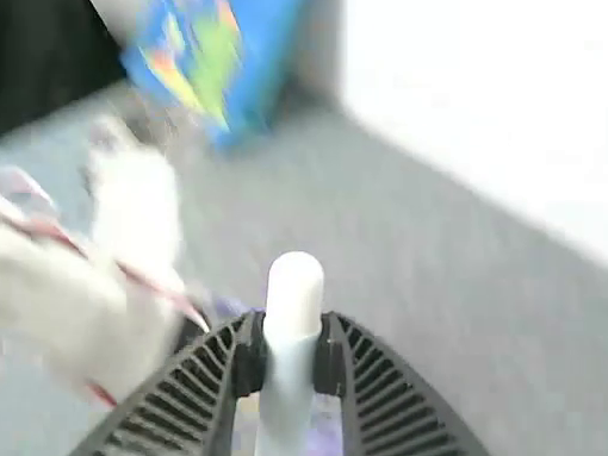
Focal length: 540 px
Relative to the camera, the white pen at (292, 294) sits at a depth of 11.7 cm.
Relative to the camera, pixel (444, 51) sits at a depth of 50.8 cm.
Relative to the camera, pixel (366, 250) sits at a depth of 51.8 cm.
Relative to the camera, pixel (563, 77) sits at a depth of 43.4 cm.
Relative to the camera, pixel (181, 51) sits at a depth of 63.5 cm.
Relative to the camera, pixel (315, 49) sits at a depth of 63.9 cm.
